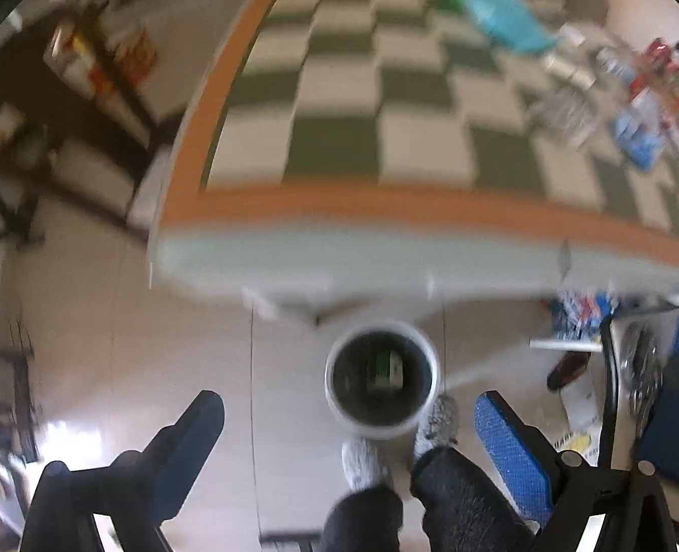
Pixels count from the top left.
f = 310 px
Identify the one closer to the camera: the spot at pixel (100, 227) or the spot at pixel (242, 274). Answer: It looks like the spot at pixel (242, 274) is nearer.
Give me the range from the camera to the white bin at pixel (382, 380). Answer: Its depth is about 74.3 centimetres.
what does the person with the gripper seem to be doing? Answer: they seem to be tidying up and putting rubbish in the bin.
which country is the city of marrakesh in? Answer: morocco
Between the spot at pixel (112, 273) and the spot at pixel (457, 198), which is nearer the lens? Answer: The spot at pixel (457, 198) is closer.
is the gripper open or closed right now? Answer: open
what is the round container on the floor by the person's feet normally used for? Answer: holding trash
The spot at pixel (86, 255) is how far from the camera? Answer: Looks like 102.9 centimetres.
